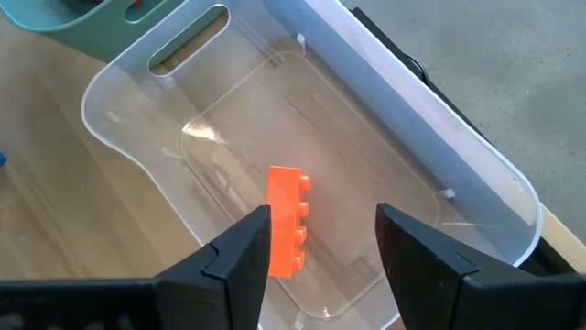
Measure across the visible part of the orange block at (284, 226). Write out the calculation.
True size ≈ 6.4 cm
Endpoints: (281, 276), (289, 168)
Apparent size = √((289 − 281)² + (276 − 168)²) = 108 px
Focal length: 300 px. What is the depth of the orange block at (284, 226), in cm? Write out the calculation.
Distance = focal length × true size / apparent size = 300 × 6.4 / 108 = 17.8 cm
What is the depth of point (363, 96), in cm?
21.3
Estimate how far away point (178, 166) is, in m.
0.23
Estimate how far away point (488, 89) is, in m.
0.64
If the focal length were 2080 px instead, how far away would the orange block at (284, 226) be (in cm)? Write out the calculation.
Distance = focal length × true size / apparent size = 2080 × 6.4 / 108 = 123.3 cm
